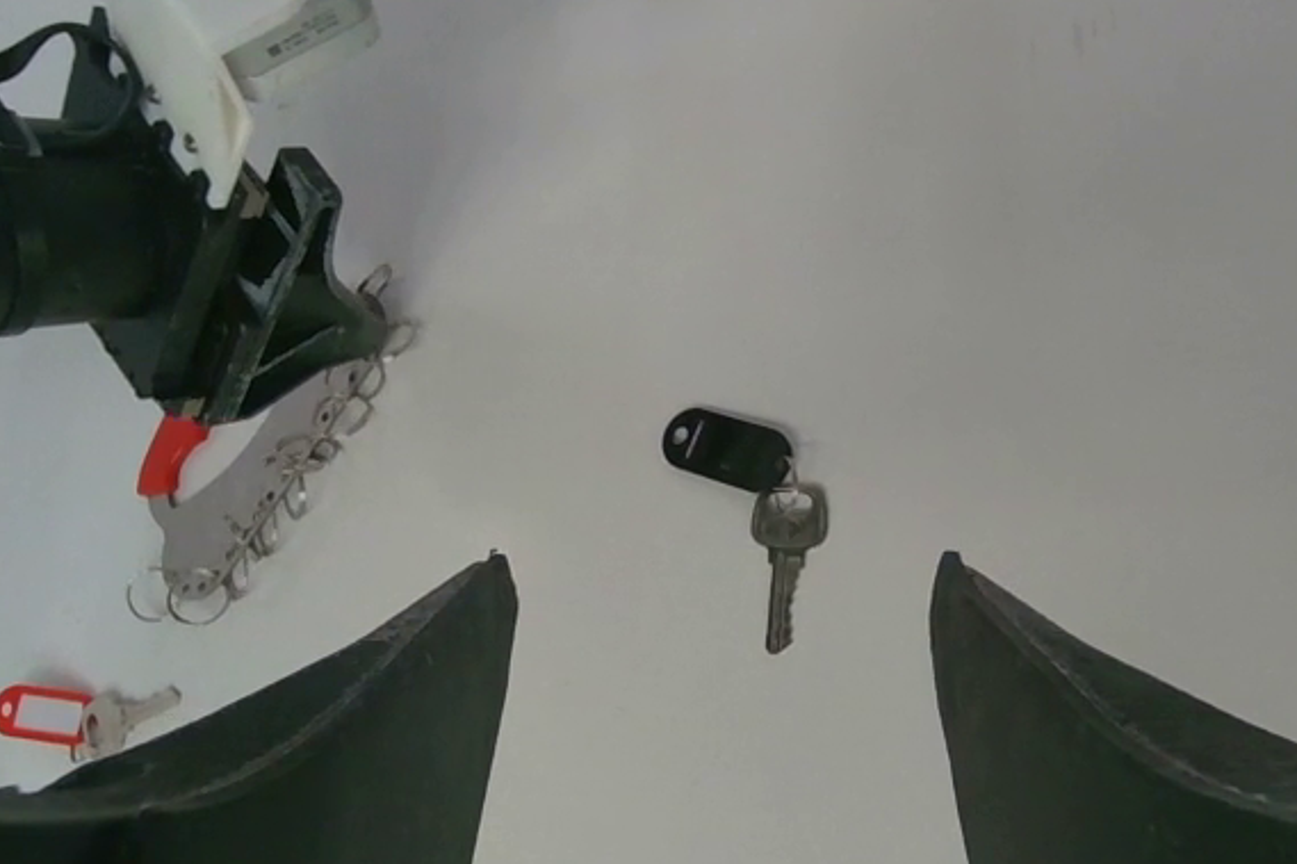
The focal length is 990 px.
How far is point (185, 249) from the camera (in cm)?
28.0
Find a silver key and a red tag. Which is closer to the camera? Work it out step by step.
Silver key: pixel (789, 509), depth ~ 31.2 cm
Red tag: pixel (39, 714), depth ~ 41.8 cm
Depths: 31.2 < 41.8
Answer: silver key
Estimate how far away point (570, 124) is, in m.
0.390
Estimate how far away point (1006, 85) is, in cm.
32.1
